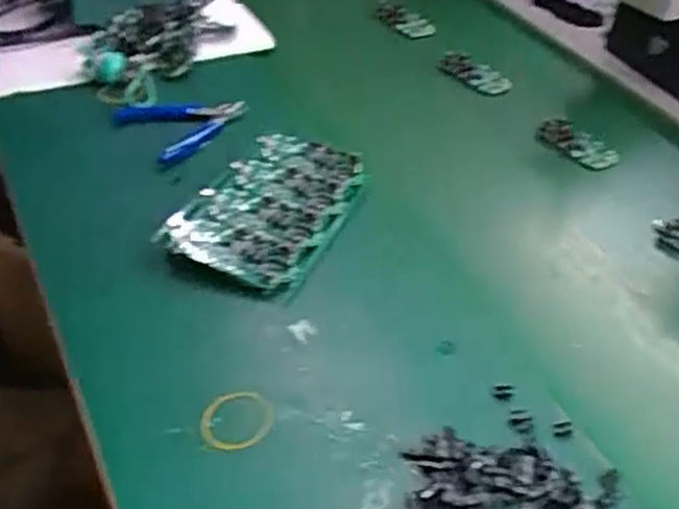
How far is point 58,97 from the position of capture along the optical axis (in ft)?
2.80

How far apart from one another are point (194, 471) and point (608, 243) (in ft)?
1.43

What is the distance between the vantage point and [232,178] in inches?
27.75

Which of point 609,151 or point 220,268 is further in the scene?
point 609,151

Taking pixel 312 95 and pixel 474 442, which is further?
pixel 312 95

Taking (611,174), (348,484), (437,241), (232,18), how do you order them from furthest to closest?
1. (232,18)
2. (611,174)
3. (437,241)
4. (348,484)

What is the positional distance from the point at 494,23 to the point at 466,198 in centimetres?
41.3

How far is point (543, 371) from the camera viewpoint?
22.29 inches

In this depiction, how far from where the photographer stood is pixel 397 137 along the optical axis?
953mm

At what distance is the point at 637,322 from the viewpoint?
64.6cm

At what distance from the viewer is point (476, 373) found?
1.853 feet

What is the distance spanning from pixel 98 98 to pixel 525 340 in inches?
20.40

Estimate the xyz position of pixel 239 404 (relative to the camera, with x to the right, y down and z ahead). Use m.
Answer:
(-0.069, 0.104, 0.546)

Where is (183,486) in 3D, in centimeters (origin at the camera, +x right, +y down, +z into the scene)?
(-9.8, 14.7, 50.1)

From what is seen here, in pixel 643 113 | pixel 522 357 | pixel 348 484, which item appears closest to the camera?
pixel 348 484

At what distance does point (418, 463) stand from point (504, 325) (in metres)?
0.15

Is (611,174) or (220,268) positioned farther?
(611,174)

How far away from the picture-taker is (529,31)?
1085 millimetres

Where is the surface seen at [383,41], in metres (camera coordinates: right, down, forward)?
(0.060, -0.285, 1.041)

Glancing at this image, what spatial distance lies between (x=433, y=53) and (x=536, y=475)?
67.2 centimetres

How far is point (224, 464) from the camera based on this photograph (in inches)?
20.15

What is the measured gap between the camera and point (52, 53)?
2.997ft

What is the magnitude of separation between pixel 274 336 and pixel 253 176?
0.17m
